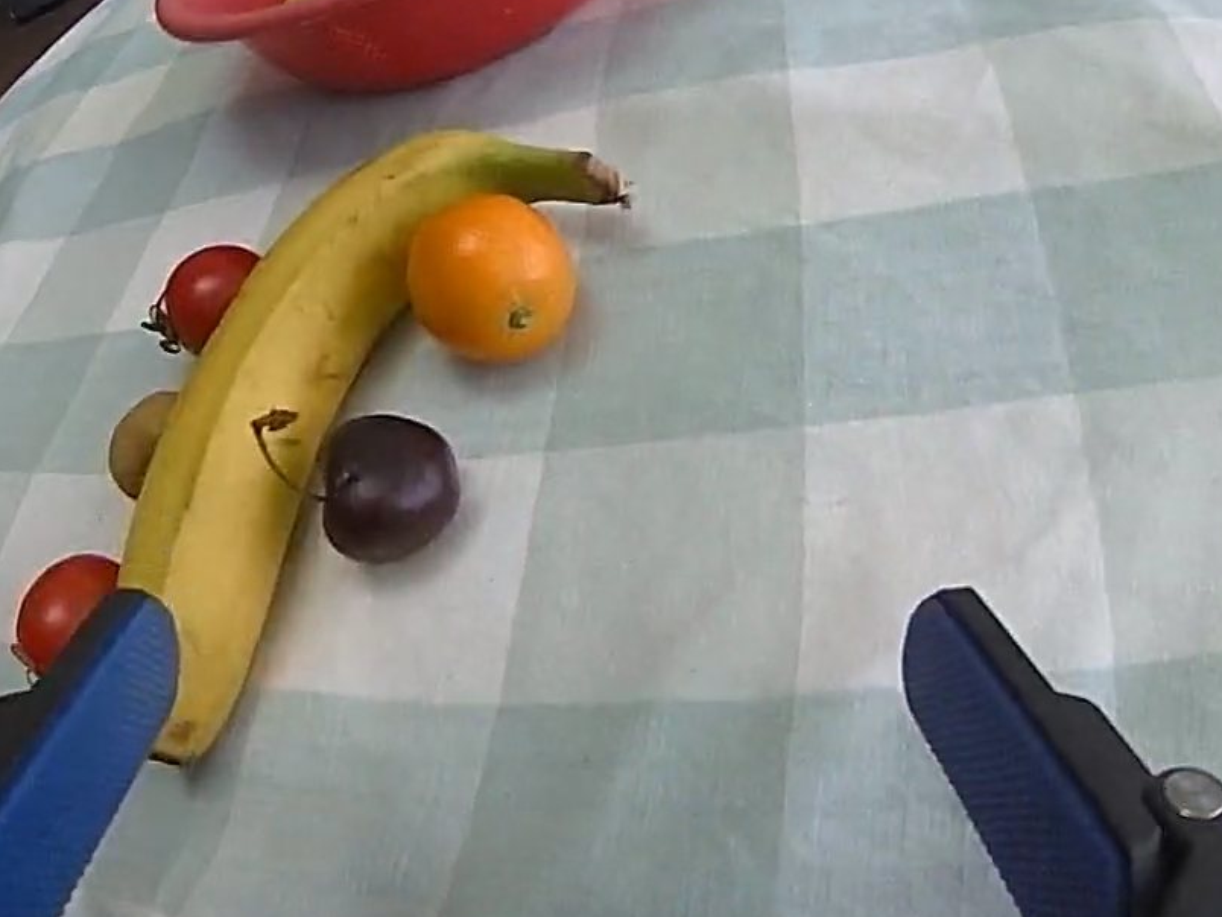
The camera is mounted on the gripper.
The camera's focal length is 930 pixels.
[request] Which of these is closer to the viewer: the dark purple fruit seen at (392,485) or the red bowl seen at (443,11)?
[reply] Pretty sure it's the dark purple fruit.
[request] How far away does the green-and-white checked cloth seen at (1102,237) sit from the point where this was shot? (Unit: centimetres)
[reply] I'd say 16.9 centimeters.
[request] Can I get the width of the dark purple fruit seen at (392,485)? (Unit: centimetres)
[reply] The dark purple fruit seen at (392,485): about 2.6 centimeters.
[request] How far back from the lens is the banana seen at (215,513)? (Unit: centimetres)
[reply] Close to 17.3 centimeters.
